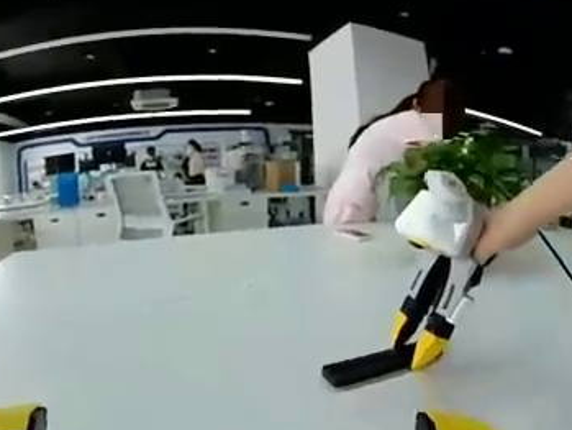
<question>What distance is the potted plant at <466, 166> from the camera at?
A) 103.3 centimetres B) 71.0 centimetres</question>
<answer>B</answer>
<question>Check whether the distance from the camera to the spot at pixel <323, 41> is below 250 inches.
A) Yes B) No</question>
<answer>A</answer>
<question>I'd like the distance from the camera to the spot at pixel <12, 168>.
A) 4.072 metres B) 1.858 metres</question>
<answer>A</answer>
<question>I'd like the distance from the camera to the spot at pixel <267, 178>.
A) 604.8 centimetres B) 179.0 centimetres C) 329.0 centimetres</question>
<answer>C</answer>
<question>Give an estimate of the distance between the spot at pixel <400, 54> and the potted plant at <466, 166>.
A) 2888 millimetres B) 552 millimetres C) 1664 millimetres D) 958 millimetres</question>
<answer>A</answer>
